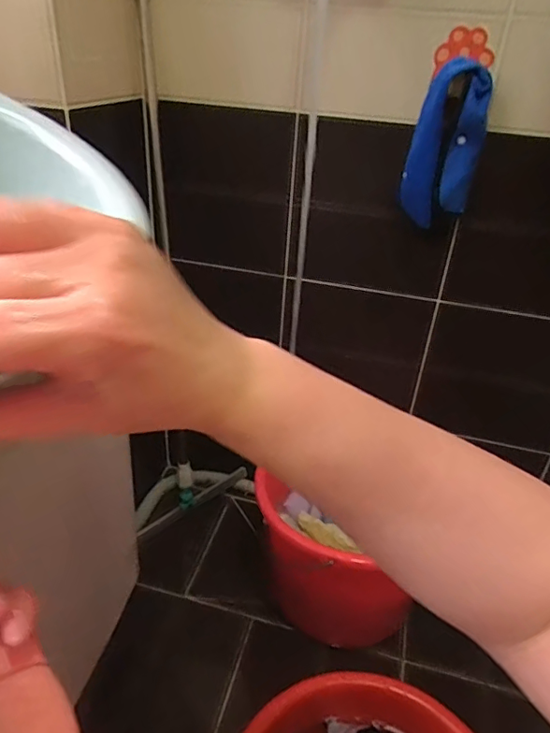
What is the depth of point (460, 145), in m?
0.809
